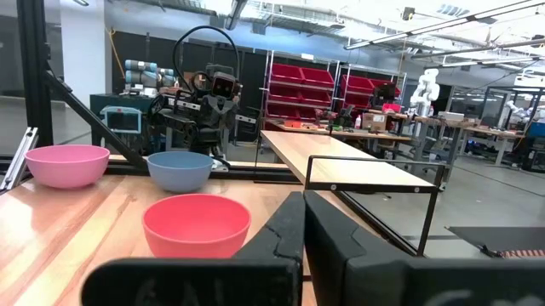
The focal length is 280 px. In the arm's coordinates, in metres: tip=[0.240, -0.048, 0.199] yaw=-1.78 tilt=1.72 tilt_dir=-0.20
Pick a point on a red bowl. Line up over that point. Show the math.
Red bowl: at (197, 223)
Where the gripper would land: below the image
Error right in the image ≈ -0.115 m
Error up in the image ≈ 0.311 m
Image right, in the arm's axes = (cos(yaw), sin(yaw)) = (cos(-1.78), sin(-1.78)) = (-0.208, -0.978)
Image up, in the arm's axes = (-sin(yaw), cos(yaw)) = (0.978, -0.208)
Move = error right * image right + error up * image up = -0.115 * (-0.208, -0.978) + 0.311 * (0.978, -0.208) = (0.328, 0.048) m
Goal = tip + move = (0.240, -0.048) + (0.328, 0.048) = (0.568, 0.000) m
Length of the move = sqrt(0.328^2 + 0.048^2) = 0.331 m
Lined up already (within 0.02 m)? 0.331 >= 0.02, so no
